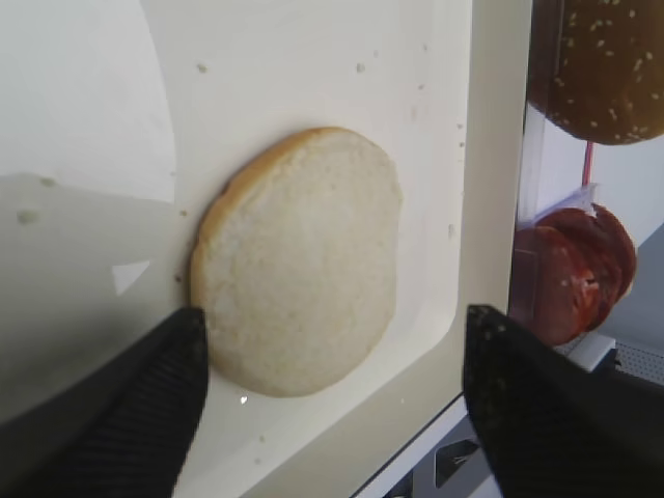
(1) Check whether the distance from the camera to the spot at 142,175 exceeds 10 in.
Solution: Nope
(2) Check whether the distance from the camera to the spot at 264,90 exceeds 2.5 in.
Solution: Yep
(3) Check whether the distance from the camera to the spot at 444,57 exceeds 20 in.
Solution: Nope
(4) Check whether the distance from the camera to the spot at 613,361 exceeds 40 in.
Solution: Nope
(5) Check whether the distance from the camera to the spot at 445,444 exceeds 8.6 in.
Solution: Yep
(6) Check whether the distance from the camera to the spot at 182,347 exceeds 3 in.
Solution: Yep
